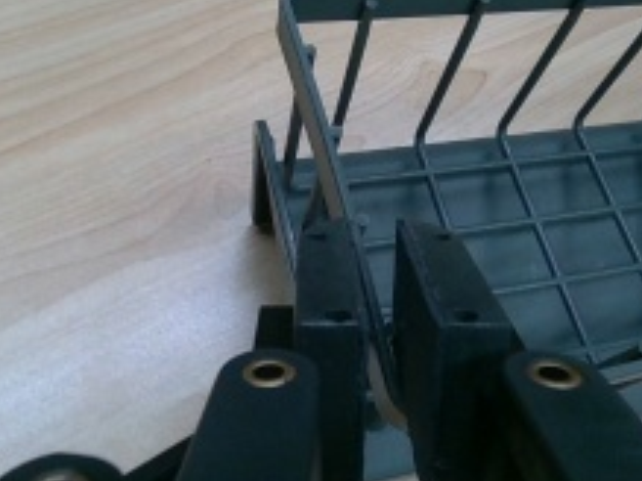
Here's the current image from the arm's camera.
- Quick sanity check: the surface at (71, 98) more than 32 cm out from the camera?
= no
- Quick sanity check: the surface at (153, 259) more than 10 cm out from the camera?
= yes
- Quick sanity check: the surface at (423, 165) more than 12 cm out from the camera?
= yes
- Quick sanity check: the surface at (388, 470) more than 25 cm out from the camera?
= no
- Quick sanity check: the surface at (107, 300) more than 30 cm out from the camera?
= no
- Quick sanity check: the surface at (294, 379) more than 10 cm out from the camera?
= no
